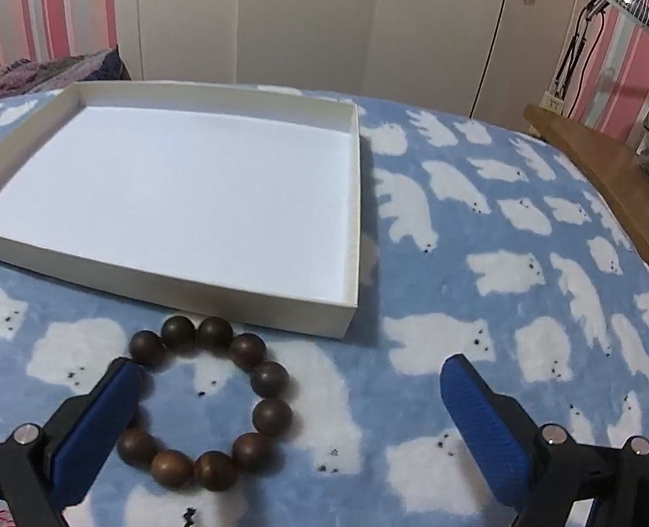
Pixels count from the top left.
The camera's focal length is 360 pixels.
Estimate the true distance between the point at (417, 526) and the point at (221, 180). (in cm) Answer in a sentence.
The estimated distance from the point at (221, 180) to the point at (417, 526) is 27.1 cm.
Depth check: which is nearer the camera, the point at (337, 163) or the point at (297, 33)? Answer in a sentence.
Of the point at (337, 163) and the point at (297, 33), nearest the camera position is the point at (337, 163).
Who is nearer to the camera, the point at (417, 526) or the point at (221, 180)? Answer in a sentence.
Depth-wise, of the point at (417, 526) and the point at (221, 180), the nearer is the point at (417, 526).
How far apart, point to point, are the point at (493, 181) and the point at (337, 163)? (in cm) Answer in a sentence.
The segment joining the point at (493, 181) and the point at (337, 163) has a length of 16.6 cm.
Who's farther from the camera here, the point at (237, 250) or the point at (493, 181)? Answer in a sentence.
Of the point at (237, 250) and the point at (493, 181), the one farther from the camera is the point at (493, 181).
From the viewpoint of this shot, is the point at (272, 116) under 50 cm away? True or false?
true
